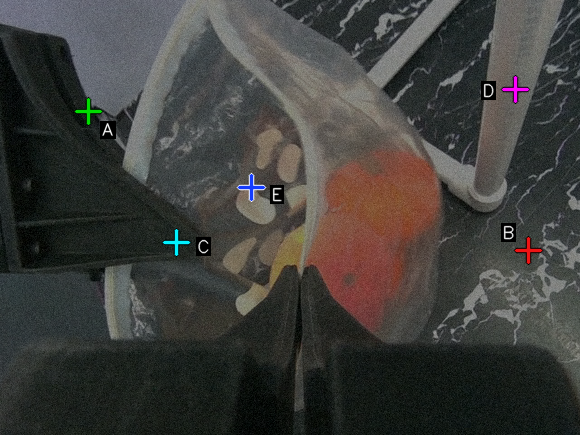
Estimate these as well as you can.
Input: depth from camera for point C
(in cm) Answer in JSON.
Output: {"estimate_cm": 19.4}
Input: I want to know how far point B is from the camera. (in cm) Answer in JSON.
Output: {"estimate_cm": 37.5}
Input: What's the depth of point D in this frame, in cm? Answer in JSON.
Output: {"estimate_cm": 19.7}
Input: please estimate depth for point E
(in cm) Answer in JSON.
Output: {"estimate_cm": 20.5}
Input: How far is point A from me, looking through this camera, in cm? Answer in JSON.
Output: {"estimate_cm": 19.0}
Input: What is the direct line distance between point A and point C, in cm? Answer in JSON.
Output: {"estimate_cm": 7.5}
